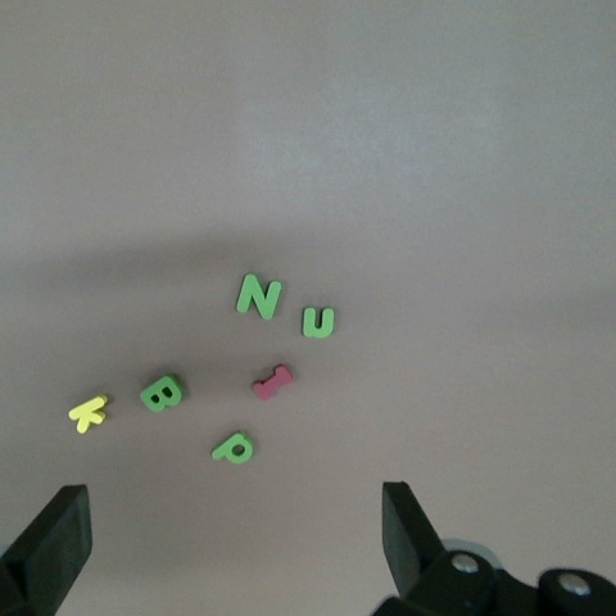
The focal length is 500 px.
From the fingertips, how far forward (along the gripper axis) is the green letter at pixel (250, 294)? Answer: about 23.5 cm
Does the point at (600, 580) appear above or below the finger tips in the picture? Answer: below
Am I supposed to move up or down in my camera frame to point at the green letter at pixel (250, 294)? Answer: up
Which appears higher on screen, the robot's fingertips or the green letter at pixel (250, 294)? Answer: the green letter at pixel (250, 294)
